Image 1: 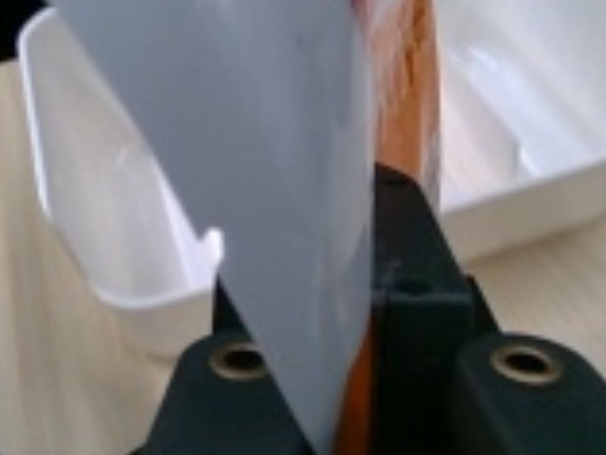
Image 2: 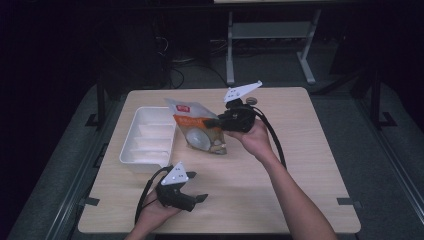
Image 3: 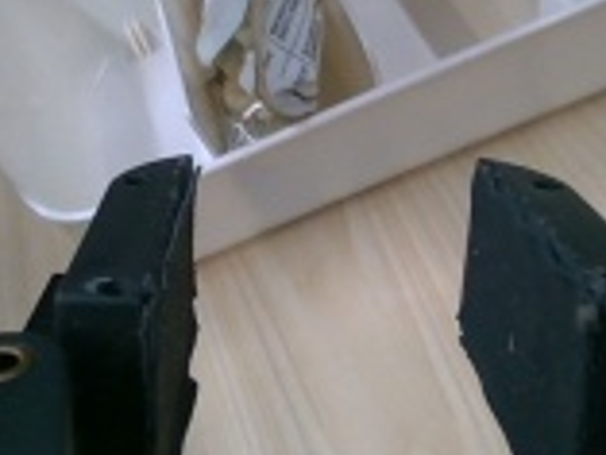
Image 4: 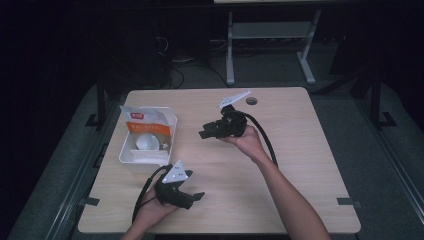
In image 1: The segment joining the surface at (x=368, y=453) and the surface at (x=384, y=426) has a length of 0.3 cm.
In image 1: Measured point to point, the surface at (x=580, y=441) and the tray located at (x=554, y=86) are 35.6 cm apart.
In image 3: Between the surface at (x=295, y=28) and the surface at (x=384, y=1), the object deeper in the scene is the surface at (x=384, y=1).
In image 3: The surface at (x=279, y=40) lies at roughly 24.9 cm from the camera.
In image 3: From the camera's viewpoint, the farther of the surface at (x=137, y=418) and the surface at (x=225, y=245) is the surface at (x=225, y=245).
